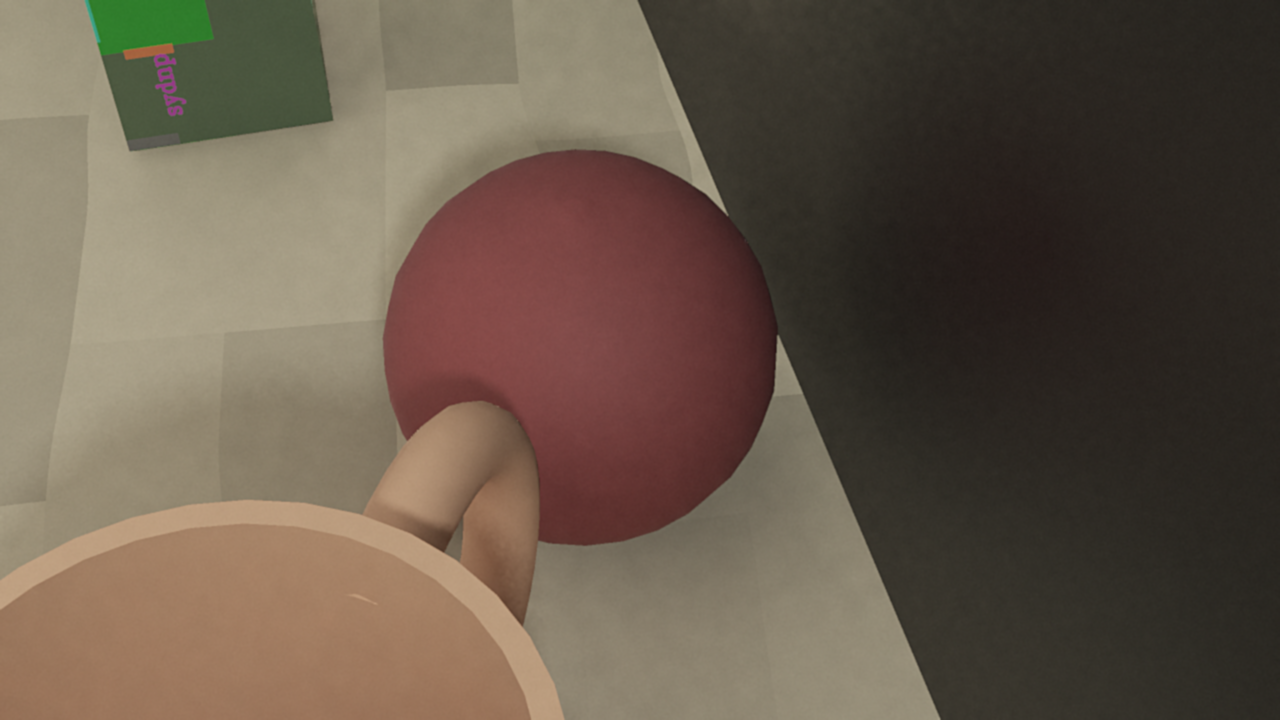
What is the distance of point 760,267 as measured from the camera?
0.887ft

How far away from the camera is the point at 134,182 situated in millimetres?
341

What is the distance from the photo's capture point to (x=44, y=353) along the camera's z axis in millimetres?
314

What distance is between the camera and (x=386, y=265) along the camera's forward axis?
326 millimetres

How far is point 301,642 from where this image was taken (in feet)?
0.69

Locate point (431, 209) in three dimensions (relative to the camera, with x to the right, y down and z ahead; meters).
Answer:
(-0.037, -0.026, 0.335)

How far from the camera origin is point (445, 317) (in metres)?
0.25

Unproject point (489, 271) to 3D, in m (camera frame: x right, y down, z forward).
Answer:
(-0.020, -0.012, 0.251)

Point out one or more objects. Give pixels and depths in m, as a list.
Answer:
- ball (591, 335): 0.247 m

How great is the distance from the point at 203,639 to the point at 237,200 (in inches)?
5.60

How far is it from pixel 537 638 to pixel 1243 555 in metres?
0.13

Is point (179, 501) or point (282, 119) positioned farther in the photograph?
point (282, 119)

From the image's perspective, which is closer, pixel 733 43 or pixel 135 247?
pixel 733 43

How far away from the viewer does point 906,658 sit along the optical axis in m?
0.27

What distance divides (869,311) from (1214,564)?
0.10m

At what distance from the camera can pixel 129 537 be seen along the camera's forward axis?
19.4cm

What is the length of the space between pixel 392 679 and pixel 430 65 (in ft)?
0.57

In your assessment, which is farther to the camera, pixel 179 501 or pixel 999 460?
pixel 179 501
